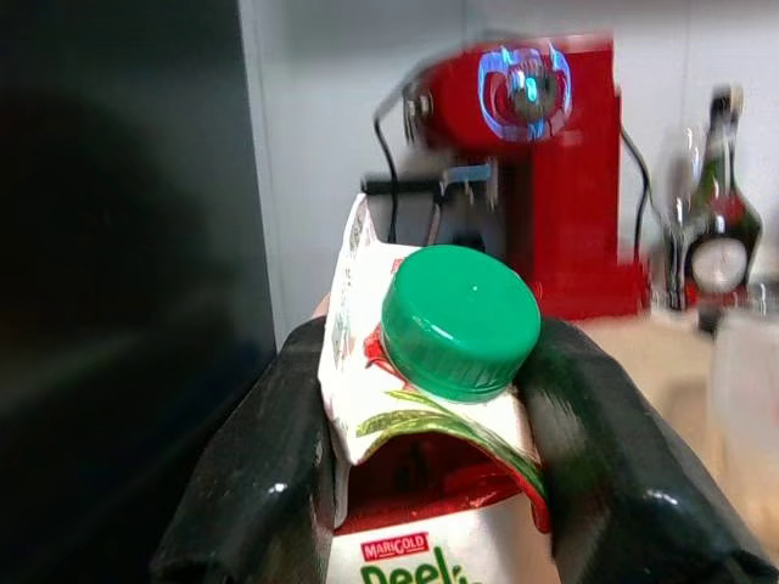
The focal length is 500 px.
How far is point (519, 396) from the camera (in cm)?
8.5
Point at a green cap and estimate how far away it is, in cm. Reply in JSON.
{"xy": [460, 321], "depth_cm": 7.6}
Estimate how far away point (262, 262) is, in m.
0.699
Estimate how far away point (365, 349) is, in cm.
8.2
